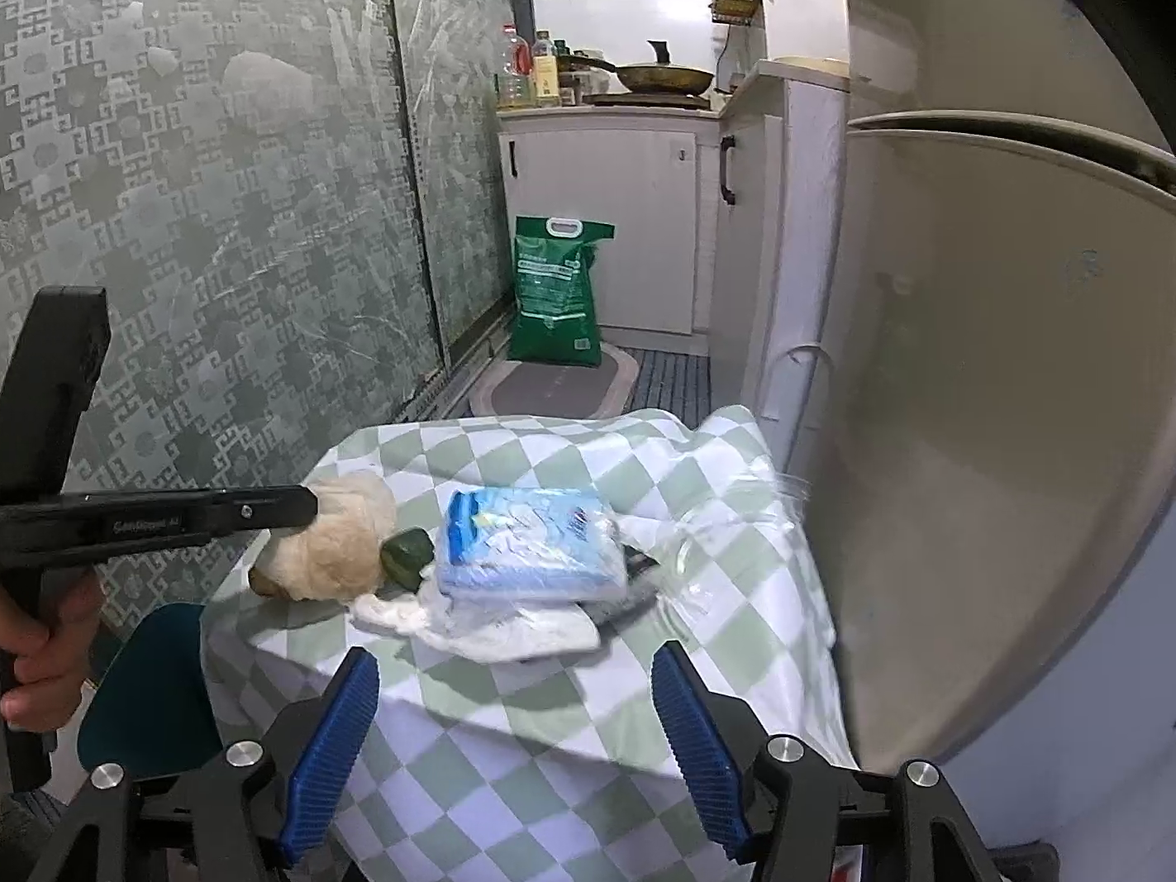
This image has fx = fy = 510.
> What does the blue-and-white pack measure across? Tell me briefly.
roughly 7.3cm
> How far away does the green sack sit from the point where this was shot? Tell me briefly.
About 124.1cm from the camera.
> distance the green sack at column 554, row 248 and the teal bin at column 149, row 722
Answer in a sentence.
I get 136.4cm.
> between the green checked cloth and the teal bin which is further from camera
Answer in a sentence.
My answer is the teal bin.
